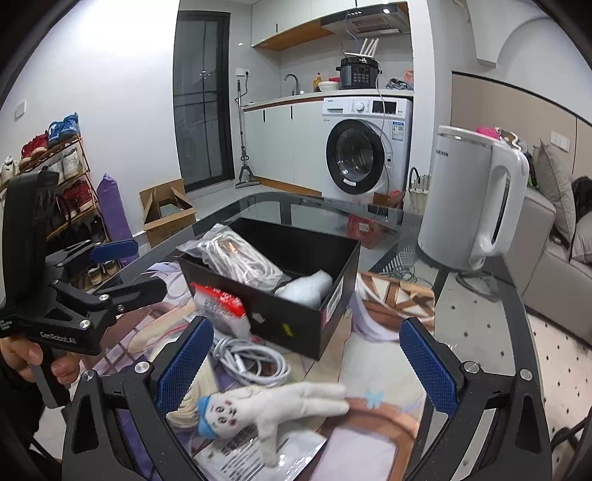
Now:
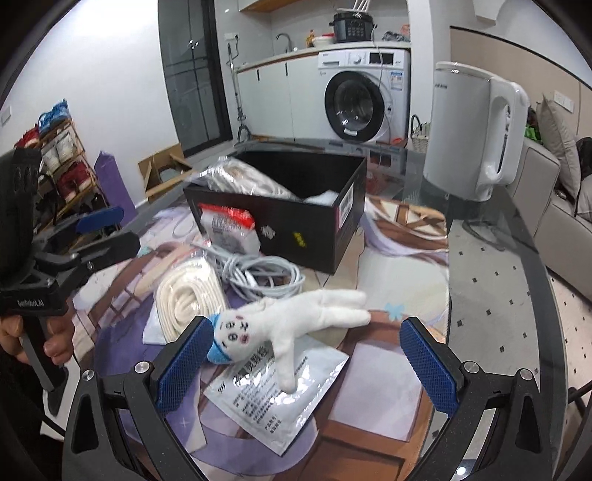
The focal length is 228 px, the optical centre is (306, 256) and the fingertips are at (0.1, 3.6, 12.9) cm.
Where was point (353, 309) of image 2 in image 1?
[332, 401]
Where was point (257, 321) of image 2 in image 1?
[244, 408]
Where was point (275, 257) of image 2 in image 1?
[263, 347]
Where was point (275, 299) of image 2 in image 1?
[262, 388]
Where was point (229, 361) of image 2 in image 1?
[218, 438]
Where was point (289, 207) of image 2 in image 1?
[279, 302]
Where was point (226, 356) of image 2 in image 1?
[216, 434]
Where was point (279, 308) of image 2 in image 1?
[265, 398]
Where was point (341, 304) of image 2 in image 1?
[321, 397]
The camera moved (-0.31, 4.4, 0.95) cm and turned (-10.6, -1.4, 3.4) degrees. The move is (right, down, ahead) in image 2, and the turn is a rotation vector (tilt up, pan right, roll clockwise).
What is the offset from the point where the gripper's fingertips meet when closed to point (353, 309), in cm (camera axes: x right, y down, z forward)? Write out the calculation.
Same point in image 1: (332, 401)
Lens distortion: too large to triangulate
Depth by eye ≈ 15.9 cm
Right of the camera ≈ 3.4 cm
Down from the camera ≈ 3.8 cm
Offset = (right, down, depth) − fingertips = (3.4, 3.8, 15.9) − (0.1, 3.6, 12.9) = (3.3, 0.2, 3.0) cm
Between the fingers? no
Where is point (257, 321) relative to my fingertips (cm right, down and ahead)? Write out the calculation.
Same point in image 1: (244, 408)
Lens distortion: too large to triangulate
Depth by eye ≈ 14.7 cm
Right of the camera ≈ -3.3 cm
Down from the camera ≈ 4.4 cm
Offset = (right, down, depth) − fingertips = (-3.3, 4.4, 14.7) − (0.1, 3.6, 12.9) = (-3.4, 0.8, 1.8) cm
Between the fingers? no
